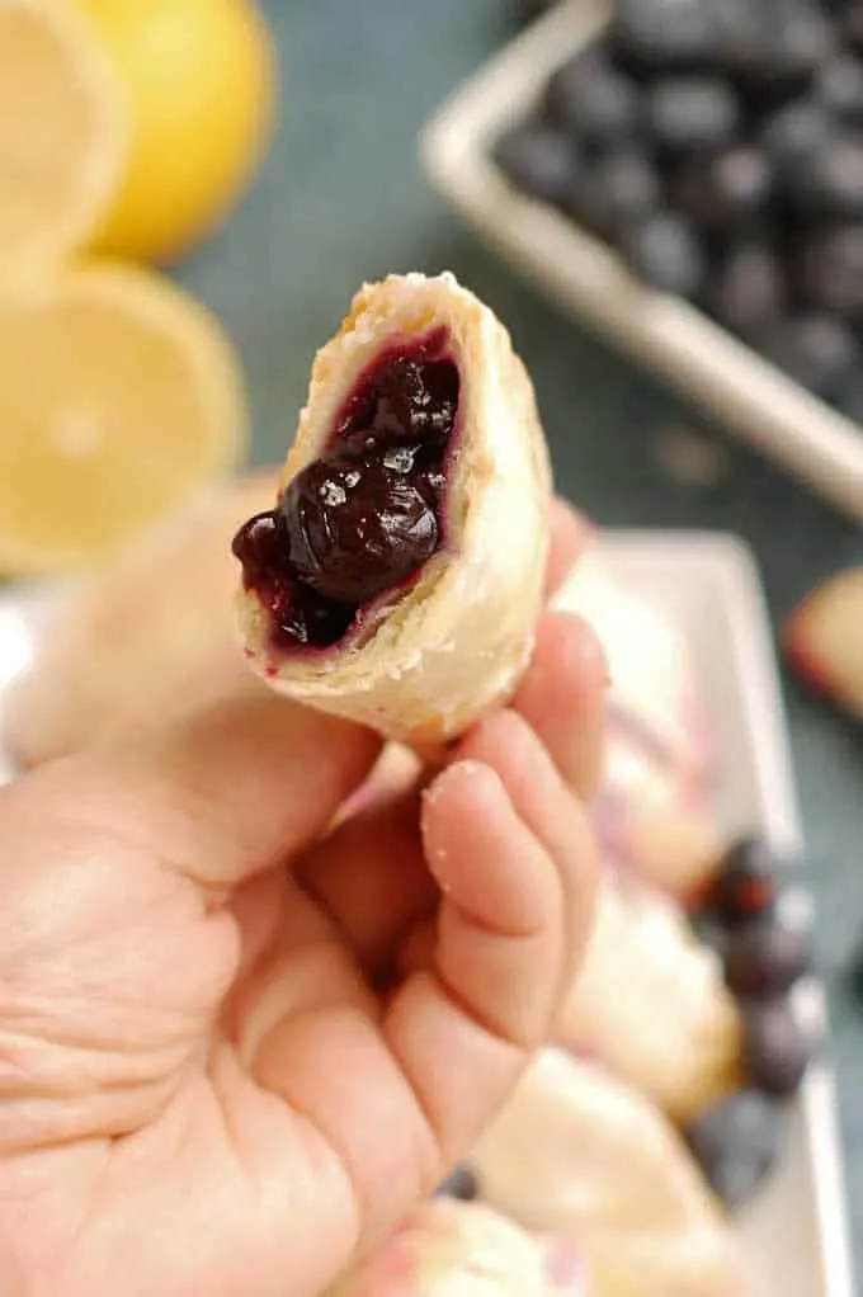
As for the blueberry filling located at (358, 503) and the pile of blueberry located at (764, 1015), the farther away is the pile of blueberry.
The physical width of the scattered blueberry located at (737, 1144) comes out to 1.6 cm.
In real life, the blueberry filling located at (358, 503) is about 3.4 cm long.
